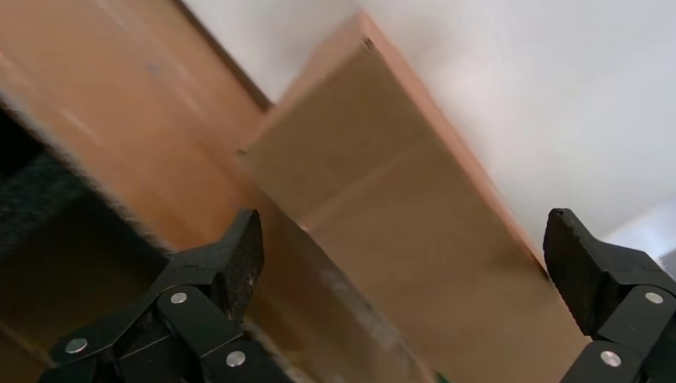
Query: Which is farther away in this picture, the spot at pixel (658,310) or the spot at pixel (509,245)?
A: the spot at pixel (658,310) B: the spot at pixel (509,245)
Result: B
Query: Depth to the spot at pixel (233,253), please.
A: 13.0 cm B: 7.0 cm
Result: A
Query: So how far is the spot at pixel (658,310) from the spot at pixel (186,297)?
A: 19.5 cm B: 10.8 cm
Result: B
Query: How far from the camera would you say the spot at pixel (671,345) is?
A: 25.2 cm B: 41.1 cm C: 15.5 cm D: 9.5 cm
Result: D
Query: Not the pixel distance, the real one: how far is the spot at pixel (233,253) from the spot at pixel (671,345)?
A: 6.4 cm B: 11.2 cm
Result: B
